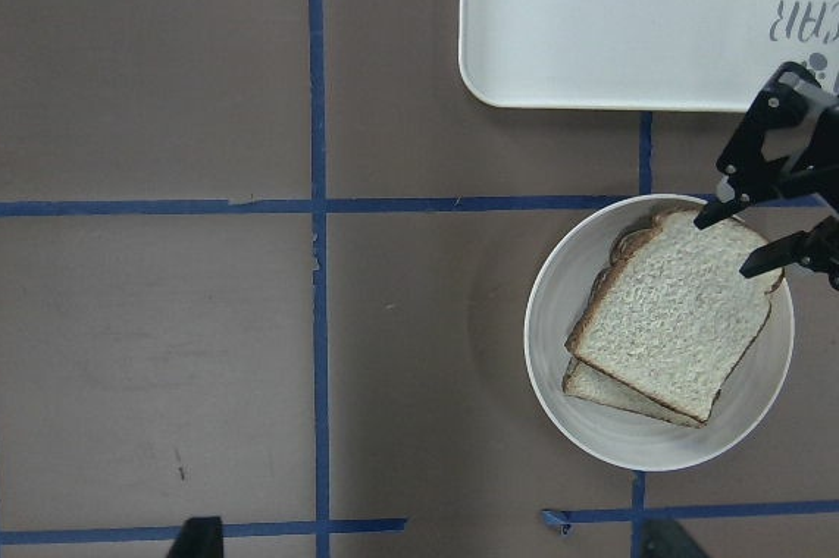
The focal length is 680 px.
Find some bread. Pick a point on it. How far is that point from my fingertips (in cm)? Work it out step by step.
Where the fingertips would meet: at (425, 534), depth ~ 16.0 cm
Bread: at (670, 320), depth ~ 46.8 cm
Forward = object depth - fingertip depth = 46.8 - 16.0 = 30.8 cm
Right of the fingertips ~ 19.2 cm
Down from the fingertips ~ -3.7 cm
Distance = sqrt(forward**2 + right**2 + down**2) = sqrt(30.8**2 + 19.2**2 + (-3.7)**2) = 36.5 cm
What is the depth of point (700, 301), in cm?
46.5
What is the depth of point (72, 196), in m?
0.476
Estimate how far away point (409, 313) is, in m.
0.496
